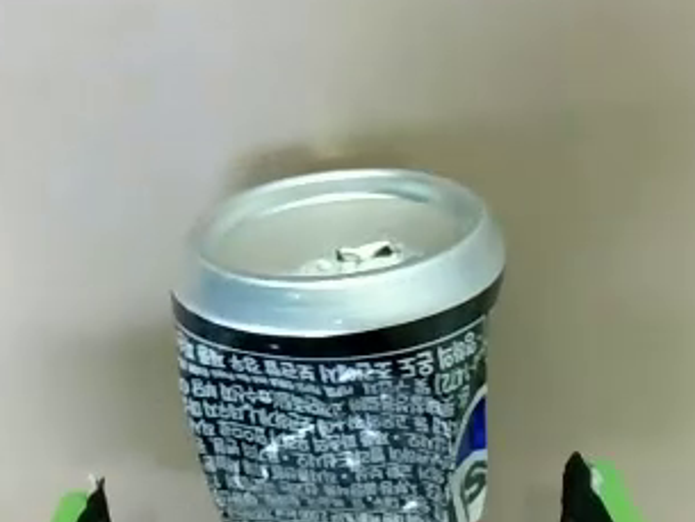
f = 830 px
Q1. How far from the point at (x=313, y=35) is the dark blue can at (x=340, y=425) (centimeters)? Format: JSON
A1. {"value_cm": 6.5}

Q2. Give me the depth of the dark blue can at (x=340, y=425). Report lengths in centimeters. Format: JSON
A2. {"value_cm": 11.4}

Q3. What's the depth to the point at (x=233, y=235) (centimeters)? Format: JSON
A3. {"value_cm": 12.1}

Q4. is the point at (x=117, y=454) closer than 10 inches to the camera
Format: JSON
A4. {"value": true}

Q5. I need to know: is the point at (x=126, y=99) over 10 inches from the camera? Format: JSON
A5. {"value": false}

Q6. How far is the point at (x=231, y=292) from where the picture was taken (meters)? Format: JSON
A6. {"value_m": 0.112}

